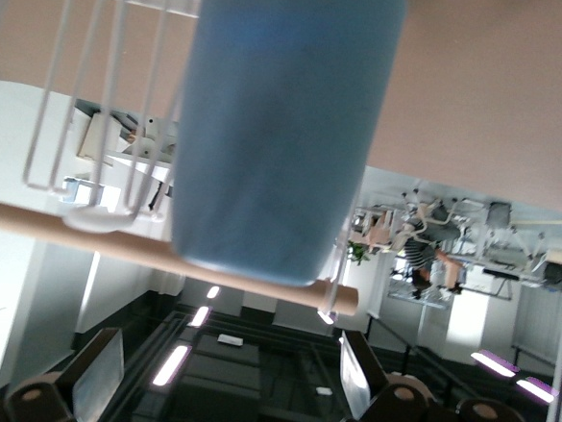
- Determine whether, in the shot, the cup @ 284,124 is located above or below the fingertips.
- Above
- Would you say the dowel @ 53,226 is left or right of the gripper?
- Left
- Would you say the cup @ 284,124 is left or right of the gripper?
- Right
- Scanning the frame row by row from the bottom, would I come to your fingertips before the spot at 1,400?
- No
